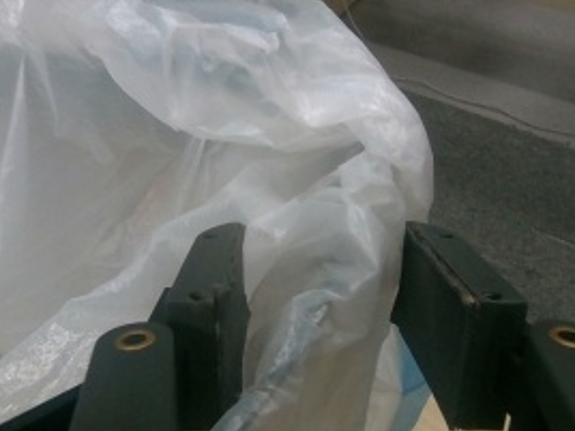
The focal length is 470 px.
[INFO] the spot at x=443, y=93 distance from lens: 1.53 meters
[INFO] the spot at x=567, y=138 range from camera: 1.39 meters
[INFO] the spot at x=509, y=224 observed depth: 1.20 meters
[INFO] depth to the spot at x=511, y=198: 1.25 meters
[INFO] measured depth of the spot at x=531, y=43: 1.70 meters
